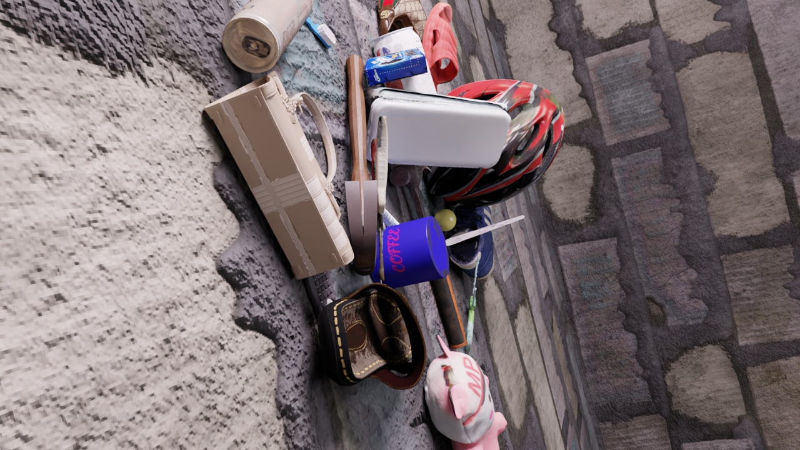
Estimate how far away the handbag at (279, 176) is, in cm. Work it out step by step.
Edge pixels: (248, 83), (348, 264)
Actual size parallel to the image plane ≈ 21.1 cm
Size in the image = √((348 - 248)² + (264 - 83)²) = 207 px
Focal length ≈ 570 px
Distance from the camera = focal length × actual size / size in the image = 570 × 21.1 / 207 = 58.1 cm
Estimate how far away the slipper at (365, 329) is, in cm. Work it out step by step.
Edge pixels: (318, 336), (423, 336)
Actual size parallel to the image plane ≈ 11.2 cm
Size in the image = 423 - 318 = 105 px
Distance from the camera = focal length × actual size / size in the image = 570 × 11.2 / 105 = 60.8 cm
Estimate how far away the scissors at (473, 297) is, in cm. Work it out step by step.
Edge pixels: (477, 253), (467, 354)
Actual size parallel to the image plane ≈ 17.9 cm
Size in the image = √((477 - 467)² + (354 - 253)²) = 101 px
Distance from the camera = focal length × actual size / size in the image = 570 × 17.9 / 101 = 101.0 cm
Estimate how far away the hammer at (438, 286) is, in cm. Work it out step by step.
Edge pixels: (404, 165), (452, 348)
Actual size parallel to the image plane ≈ 30.8 cm
Size in the image = √((452 - 404)² + (348 - 165)²) = 189 px
Distance from the camera = focal length × actual size / size in the image = 570 × 30.8 / 189 = 92.9 cm
